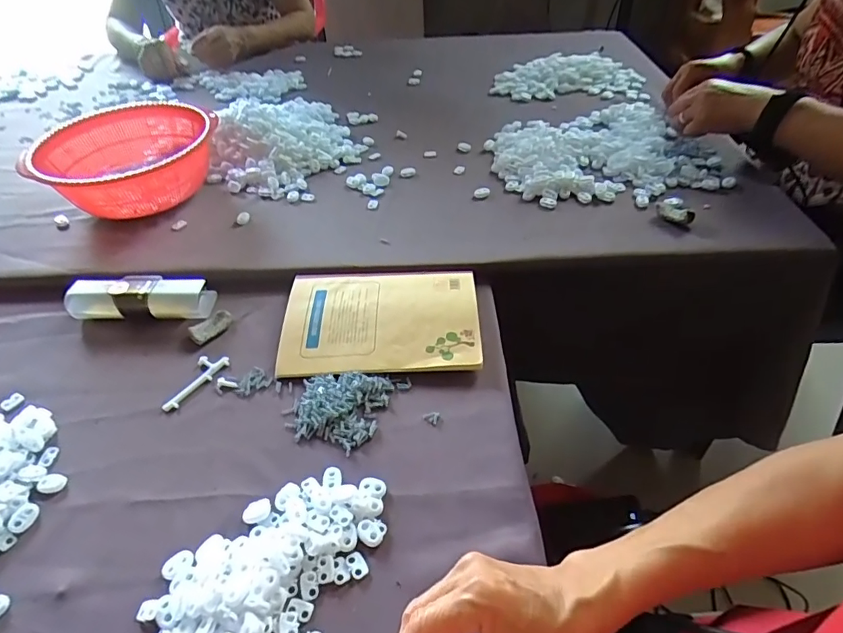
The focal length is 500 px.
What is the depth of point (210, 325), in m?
0.541
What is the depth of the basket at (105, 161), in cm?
72.3
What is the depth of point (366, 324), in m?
0.523
